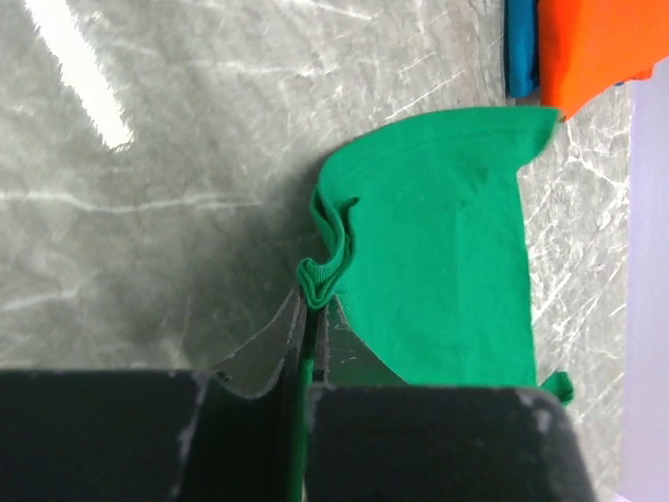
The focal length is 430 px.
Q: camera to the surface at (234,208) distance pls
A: 0.227 meters.
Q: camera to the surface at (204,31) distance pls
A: 0.199 meters.
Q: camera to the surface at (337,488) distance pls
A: 0.029 meters.
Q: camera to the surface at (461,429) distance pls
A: 0.031 meters.
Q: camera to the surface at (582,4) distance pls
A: 0.297 meters.
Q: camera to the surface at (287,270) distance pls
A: 0.256 meters.
